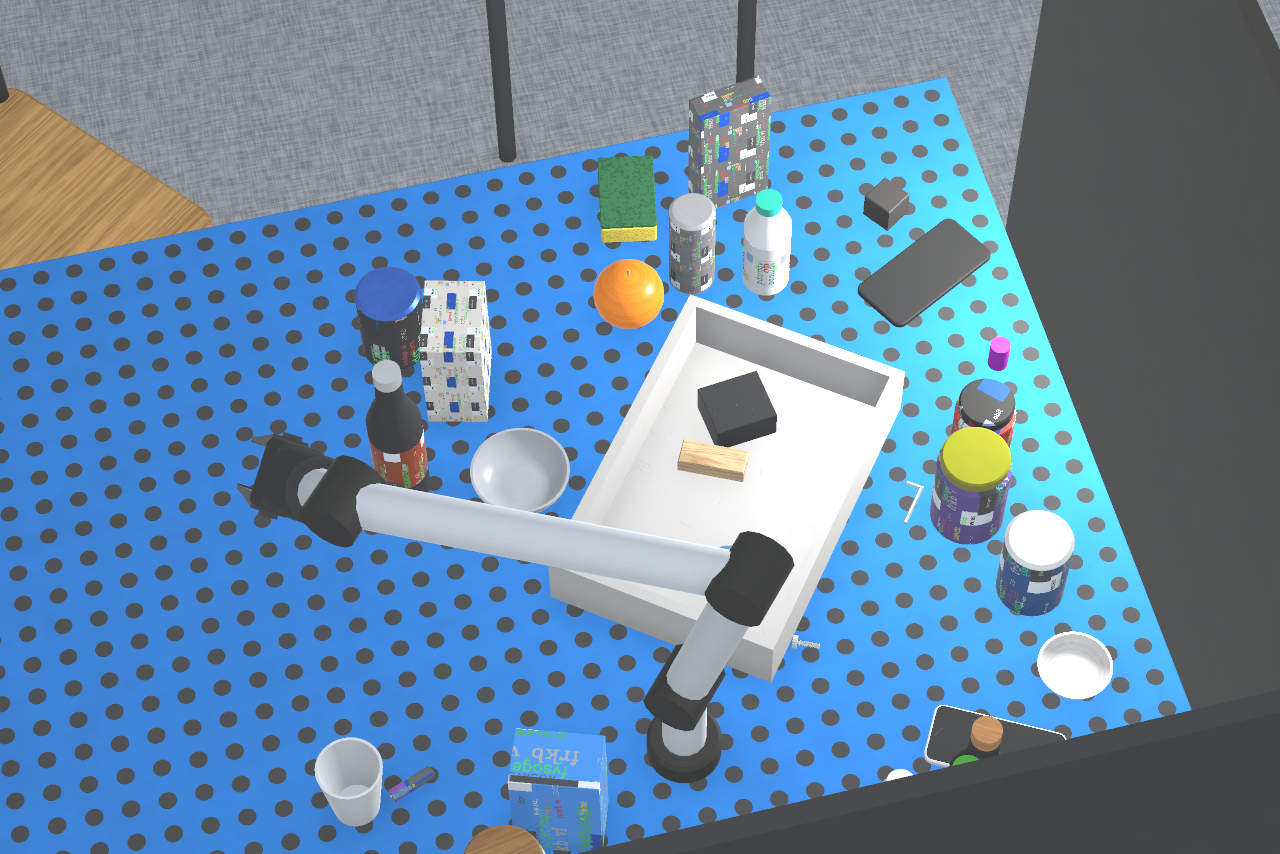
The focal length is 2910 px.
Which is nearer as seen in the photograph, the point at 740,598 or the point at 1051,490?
the point at 740,598

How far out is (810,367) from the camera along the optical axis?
10.772 feet

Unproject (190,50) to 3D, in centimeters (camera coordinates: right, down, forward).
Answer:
(-73.5, -61.6, 476.4)

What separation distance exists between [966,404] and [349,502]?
2.485 feet

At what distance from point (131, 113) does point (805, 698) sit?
80.30 inches

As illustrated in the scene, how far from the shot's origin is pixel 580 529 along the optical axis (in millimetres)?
2715

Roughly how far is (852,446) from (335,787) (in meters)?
0.699

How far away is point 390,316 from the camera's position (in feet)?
10.622

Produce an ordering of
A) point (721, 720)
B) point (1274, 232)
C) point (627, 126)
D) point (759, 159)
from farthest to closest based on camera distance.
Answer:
1. point (627, 126)
2. point (759, 159)
3. point (721, 720)
4. point (1274, 232)

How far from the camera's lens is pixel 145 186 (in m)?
4.044

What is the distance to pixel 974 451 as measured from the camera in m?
3.116

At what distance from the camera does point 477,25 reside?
15.699 ft

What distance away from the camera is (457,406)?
3265 millimetres

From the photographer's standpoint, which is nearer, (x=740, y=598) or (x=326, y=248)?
(x=740, y=598)

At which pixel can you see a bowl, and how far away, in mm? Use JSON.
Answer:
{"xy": [520, 470], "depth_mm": 3253}

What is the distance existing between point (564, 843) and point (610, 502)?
416 millimetres

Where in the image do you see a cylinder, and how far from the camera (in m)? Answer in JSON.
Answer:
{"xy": [999, 353], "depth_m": 3.291}

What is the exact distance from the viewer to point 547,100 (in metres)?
4.701

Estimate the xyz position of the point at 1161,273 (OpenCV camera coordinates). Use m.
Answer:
(0.583, -0.172, 3.258)
